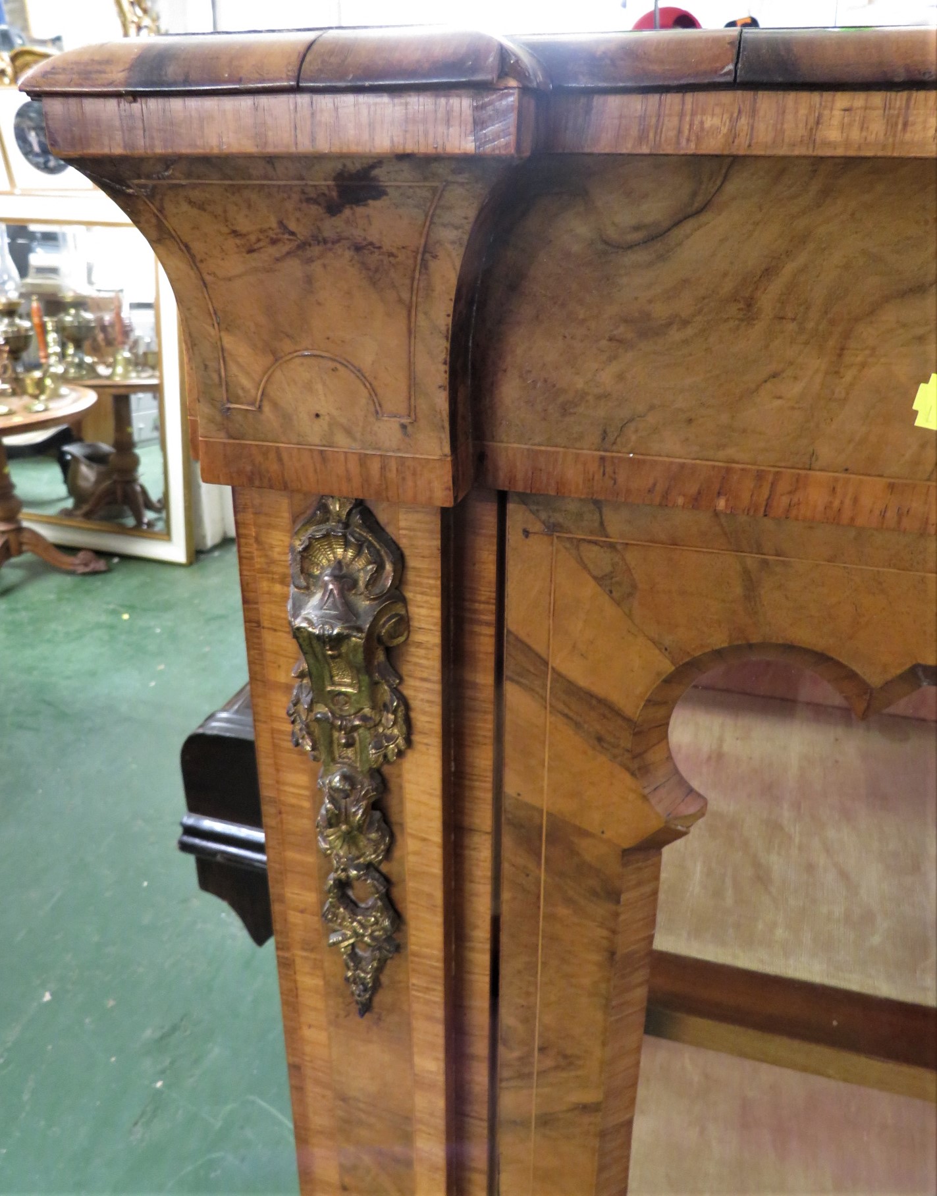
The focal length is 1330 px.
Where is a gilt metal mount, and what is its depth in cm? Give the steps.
Pixel: (351, 715)
Edge pixels: (341, 500), (362, 1013)
Apparent span = √((362 − 341)² + (1013 − 500)²) = 513 px
True span ≈ 17.5 cm
Depth = focal length × true span ÷ apparent span = 1330 × 17.5 ÷ 513 = 45.4 cm
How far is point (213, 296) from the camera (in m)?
0.40
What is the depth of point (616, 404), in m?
0.40
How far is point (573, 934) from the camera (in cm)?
48.7
